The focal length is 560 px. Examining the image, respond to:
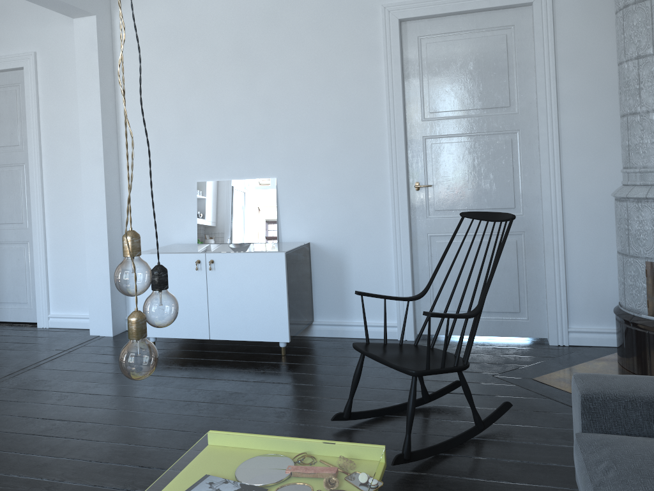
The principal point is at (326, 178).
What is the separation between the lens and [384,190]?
418 cm

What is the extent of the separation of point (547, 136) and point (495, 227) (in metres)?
0.73

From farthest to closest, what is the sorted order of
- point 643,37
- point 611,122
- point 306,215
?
point 306,215 > point 611,122 > point 643,37

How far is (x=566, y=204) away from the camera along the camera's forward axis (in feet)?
12.6

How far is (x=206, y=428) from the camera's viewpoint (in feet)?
9.30

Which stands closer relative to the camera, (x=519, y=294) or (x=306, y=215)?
(x=519, y=294)

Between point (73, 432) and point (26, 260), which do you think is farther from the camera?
point (26, 260)

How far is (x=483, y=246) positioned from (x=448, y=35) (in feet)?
5.07

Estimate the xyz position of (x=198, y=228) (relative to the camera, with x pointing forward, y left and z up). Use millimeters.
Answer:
(4576, 1042, -408)

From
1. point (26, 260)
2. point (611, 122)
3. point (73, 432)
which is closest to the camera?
point (73, 432)

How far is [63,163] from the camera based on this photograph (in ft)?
16.4

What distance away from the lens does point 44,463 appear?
2.55 m

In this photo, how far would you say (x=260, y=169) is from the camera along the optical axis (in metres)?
4.46

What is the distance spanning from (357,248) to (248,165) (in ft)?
3.59

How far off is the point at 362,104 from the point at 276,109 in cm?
69

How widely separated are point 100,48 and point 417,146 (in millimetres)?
2726

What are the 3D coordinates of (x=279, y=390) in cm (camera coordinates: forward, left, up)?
(329, 28, -124)

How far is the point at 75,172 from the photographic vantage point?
496cm

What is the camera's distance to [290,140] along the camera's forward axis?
14.4 feet

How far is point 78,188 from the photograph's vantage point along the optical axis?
4945mm

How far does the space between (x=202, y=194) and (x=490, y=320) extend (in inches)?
95.6

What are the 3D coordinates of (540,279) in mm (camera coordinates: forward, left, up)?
(3940, -1497, -705)

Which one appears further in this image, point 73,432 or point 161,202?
point 161,202
